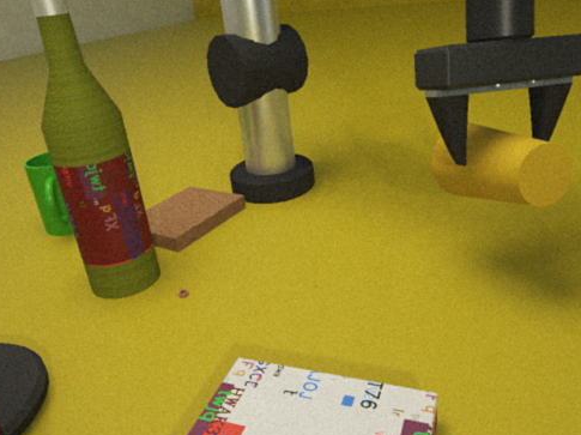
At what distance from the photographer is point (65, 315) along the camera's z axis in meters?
0.545

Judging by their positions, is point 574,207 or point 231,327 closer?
point 231,327

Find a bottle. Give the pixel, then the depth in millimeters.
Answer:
[92,163], 500 millimeters

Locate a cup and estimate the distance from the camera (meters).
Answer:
(504, 168), 0.419 meters

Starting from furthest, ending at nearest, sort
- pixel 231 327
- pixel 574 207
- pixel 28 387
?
pixel 574 207 → pixel 231 327 → pixel 28 387

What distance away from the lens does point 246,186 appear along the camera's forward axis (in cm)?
73.9

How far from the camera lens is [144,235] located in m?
0.560

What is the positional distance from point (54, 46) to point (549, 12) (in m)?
2.403

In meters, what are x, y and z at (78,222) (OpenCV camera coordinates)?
(-0.212, 0.005, 0.528)

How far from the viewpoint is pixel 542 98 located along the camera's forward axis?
45.2 cm

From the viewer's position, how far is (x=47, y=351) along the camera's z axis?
494 millimetres

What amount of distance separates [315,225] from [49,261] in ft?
1.097

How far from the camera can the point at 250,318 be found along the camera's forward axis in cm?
50.5

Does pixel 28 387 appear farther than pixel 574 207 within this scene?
No

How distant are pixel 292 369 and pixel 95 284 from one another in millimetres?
271

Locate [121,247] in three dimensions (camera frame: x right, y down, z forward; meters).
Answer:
(-0.173, 0.031, 0.541)

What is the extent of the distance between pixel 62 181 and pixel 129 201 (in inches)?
2.58

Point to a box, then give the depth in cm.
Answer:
[191, 216], 68.5 cm

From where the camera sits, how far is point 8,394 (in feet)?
1.376

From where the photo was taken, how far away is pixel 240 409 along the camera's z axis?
0.365m
